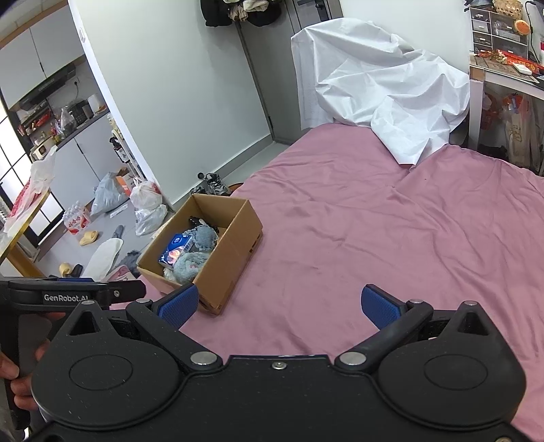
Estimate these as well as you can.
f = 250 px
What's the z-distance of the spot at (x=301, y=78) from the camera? about 863 mm
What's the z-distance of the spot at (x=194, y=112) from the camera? about 1378 mm
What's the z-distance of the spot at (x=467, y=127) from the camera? about 620 mm
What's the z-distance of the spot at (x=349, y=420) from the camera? about 37 mm
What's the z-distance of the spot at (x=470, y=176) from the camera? about 440 mm
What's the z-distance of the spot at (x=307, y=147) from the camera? about 721 mm
